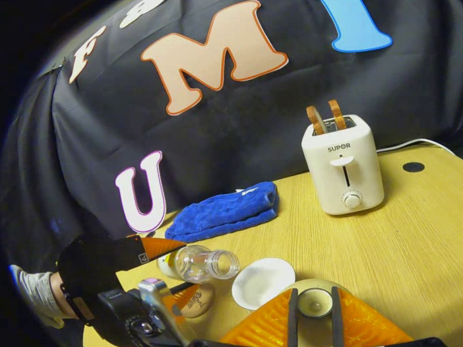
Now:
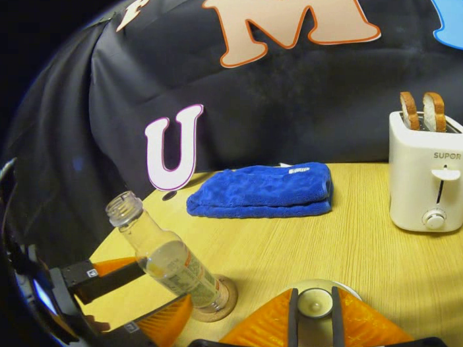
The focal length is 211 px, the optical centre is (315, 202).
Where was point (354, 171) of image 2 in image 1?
[296, 181]
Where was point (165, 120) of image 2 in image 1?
[131, 169]
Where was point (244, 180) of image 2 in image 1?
[207, 208]
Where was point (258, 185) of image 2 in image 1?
[219, 209]
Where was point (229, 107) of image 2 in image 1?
[183, 149]
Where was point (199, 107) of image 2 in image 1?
[158, 153]
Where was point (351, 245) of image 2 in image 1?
[294, 237]
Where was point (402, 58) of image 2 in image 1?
[312, 74]
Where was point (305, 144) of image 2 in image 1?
[252, 169]
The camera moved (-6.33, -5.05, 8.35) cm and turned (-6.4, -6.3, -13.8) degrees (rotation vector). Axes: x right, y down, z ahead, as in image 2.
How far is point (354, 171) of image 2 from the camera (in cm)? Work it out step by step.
In image 1: (296, 181)
Lens distortion: too large to triangulate
Estimated depth ≈ 52.3 cm
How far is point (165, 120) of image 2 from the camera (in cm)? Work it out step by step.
In image 1: (131, 169)
Lens distortion: too large to triangulate
Estimated depth ≈ 52.6 cm
